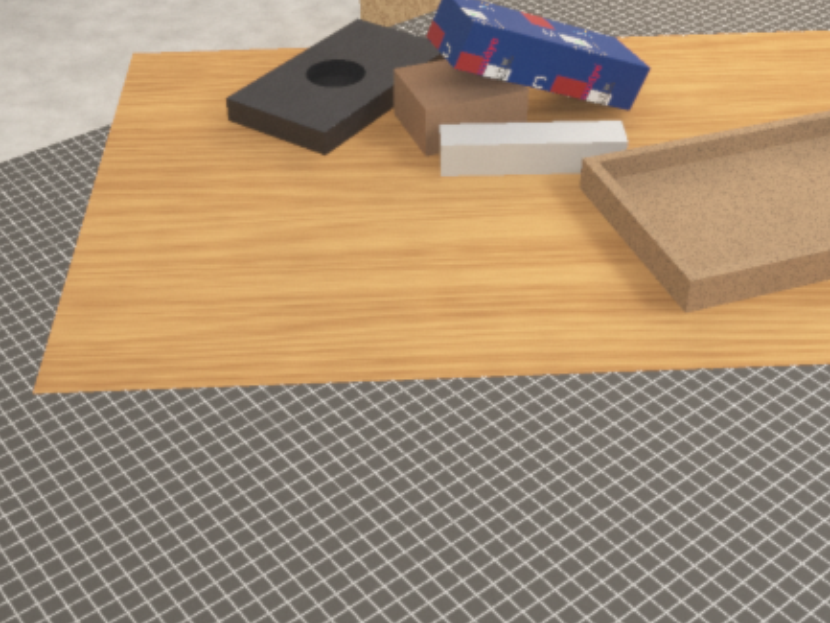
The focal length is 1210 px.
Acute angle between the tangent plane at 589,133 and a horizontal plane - 1 degree
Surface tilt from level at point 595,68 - 90 degrees
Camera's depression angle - 38 degrees
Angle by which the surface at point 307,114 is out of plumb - 89 degrees
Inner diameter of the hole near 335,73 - 45 mm
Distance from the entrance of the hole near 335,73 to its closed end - 13 mm
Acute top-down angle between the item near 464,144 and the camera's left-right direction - 1 degree
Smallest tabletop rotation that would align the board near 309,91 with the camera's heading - 35 degrees
